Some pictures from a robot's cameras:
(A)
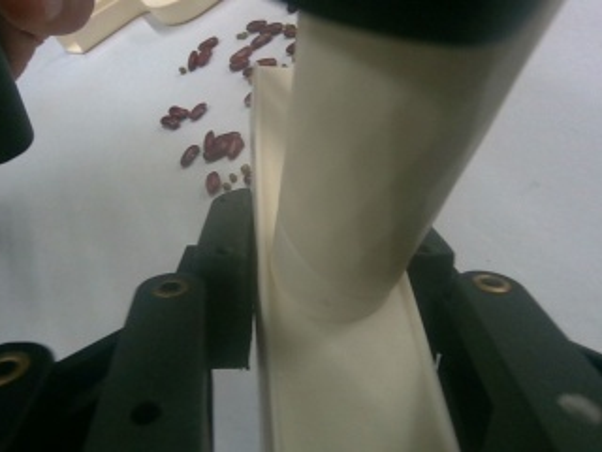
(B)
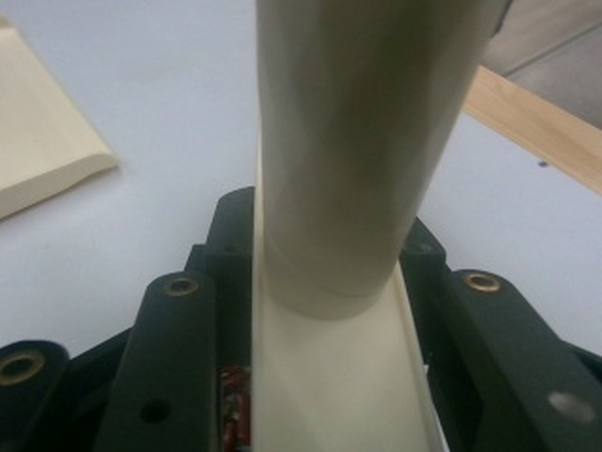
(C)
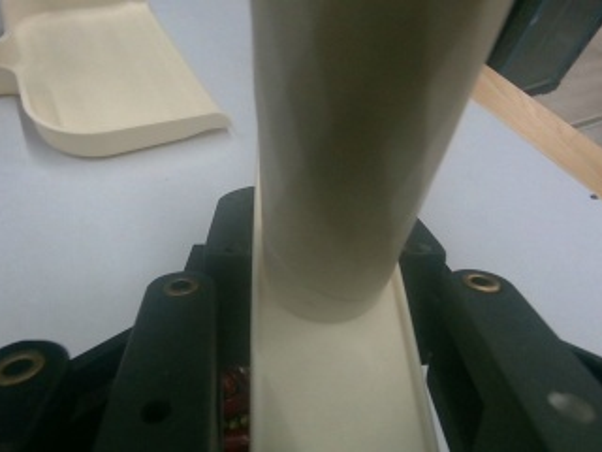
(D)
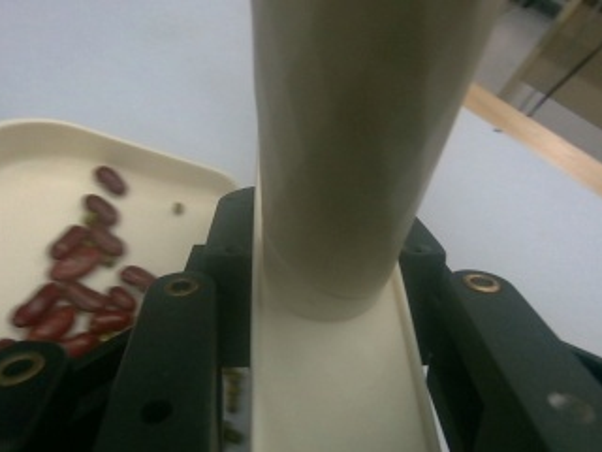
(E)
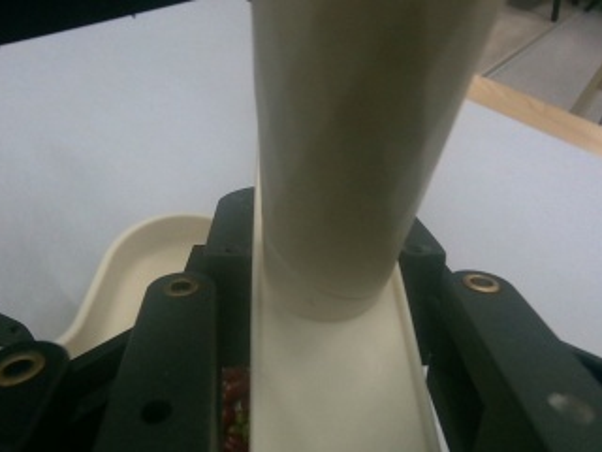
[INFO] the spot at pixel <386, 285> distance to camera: 0.082 m.
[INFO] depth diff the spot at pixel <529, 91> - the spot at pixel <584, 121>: 1.531 m.
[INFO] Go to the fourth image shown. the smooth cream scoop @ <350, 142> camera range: 0.052 m.
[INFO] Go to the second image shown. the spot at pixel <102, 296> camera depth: 0.161 m.
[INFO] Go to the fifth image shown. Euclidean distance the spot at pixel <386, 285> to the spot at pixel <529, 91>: 2.194 m.
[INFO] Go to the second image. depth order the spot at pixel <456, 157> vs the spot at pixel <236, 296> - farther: The spot at pixel <456, 157>.
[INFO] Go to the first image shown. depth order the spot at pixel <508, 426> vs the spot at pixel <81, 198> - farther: The spot at pixel <81, 198>.
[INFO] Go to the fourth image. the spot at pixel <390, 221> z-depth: 0.065 m.
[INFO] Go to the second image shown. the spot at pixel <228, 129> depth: 0.235 m.
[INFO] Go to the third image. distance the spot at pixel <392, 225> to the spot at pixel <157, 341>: 0.040 m.
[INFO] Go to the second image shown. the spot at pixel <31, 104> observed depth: 0.230 m.
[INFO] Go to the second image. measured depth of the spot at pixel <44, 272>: 0.165 m.
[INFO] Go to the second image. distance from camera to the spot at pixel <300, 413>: 0.065 m.
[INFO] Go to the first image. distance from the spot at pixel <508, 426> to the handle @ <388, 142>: 0.039 m.
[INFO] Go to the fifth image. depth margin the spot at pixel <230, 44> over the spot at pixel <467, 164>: 0.086 m.
